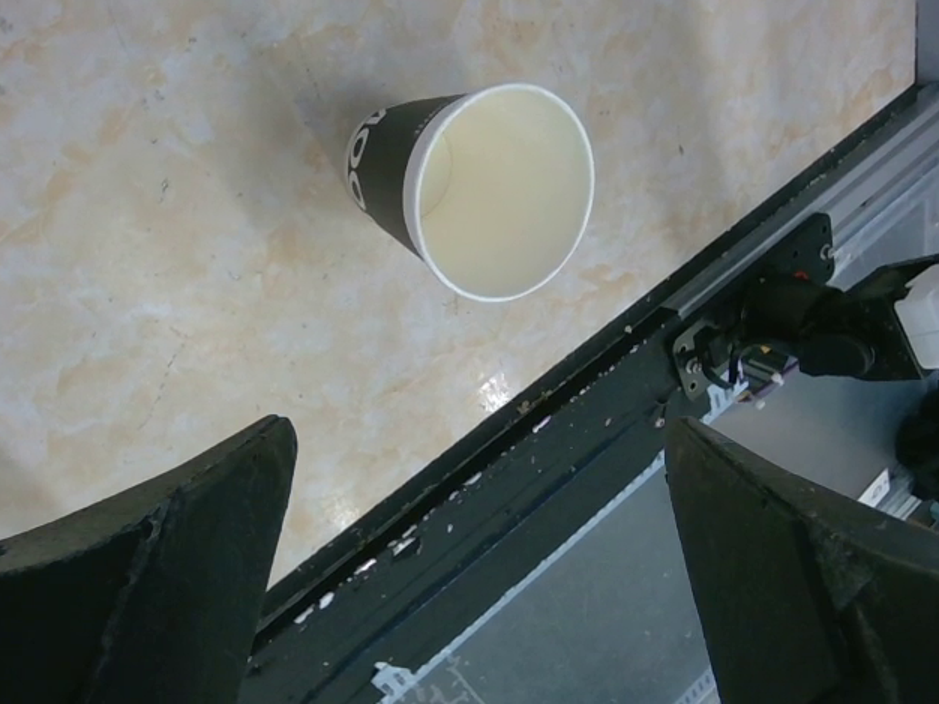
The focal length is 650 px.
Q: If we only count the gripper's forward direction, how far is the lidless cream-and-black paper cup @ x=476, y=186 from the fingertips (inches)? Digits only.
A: 8.1
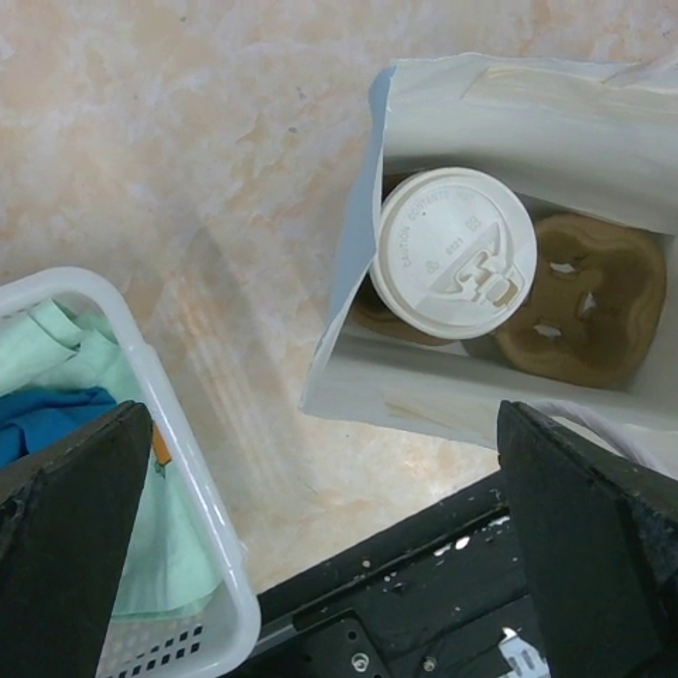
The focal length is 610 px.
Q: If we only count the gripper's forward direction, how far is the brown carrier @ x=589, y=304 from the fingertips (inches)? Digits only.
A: 8.6
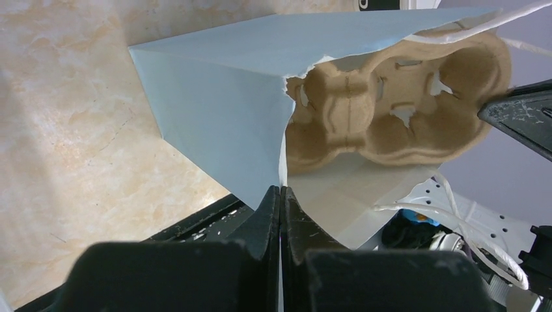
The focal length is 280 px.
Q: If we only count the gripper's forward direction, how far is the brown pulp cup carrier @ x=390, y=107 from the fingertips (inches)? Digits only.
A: 4.1
